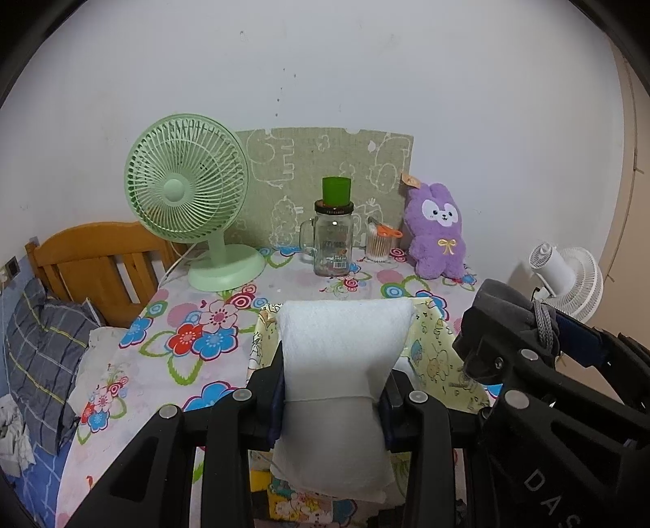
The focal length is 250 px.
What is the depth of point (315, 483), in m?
0.068
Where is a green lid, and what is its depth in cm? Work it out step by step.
Position in the image: (335, 186)
Endpoints: (322, 191), (350, 191)
Apparent size = 350 − 322 = 28 px
Physical size ≈ 4.9 cm
Depth = focal length × physical size ÷ apparent size = 250 × 4.9 ÷ 28 = 43.8 cm
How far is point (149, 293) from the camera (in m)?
0.620
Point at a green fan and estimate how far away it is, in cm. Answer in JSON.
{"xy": [186, 173], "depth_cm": 28.1}
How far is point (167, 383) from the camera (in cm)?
26.6
